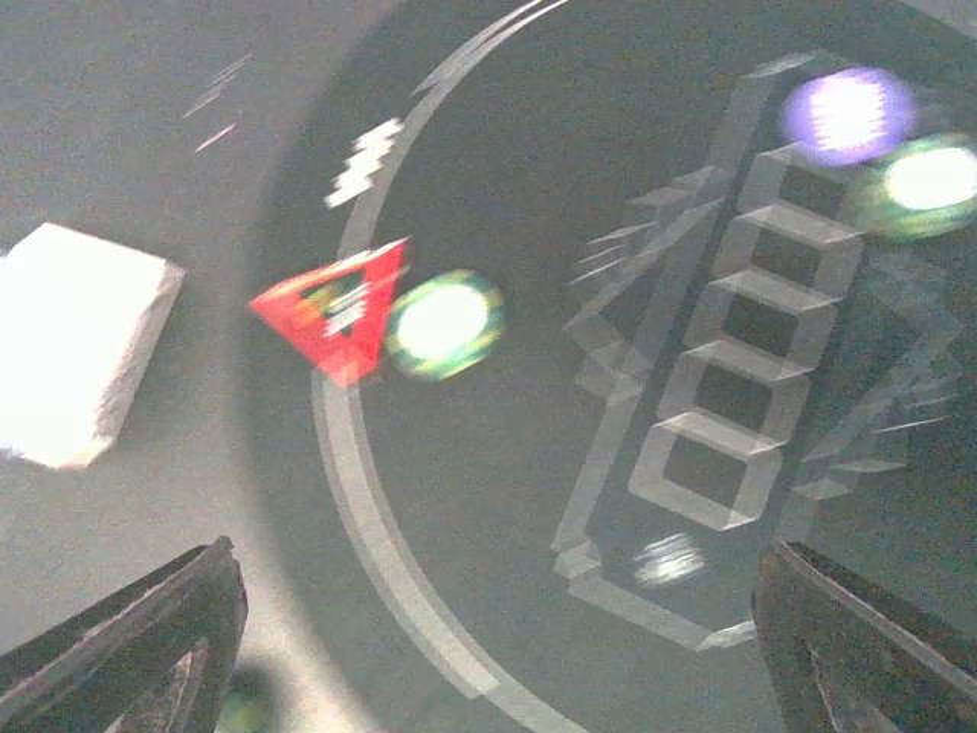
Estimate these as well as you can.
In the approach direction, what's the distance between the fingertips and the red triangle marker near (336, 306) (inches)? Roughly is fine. 7in.
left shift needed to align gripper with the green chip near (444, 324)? Yep
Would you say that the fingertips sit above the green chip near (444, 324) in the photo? Nope.
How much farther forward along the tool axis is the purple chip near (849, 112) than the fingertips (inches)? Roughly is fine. About 9in.
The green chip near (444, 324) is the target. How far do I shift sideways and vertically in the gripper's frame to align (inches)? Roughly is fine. You'd move 1in left and 1in down.
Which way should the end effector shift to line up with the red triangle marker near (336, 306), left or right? Left, that's it.
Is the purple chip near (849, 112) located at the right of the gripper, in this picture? Yep
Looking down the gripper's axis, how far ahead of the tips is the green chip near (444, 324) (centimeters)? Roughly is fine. Estimated 17cm.
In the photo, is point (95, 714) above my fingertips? Nope.
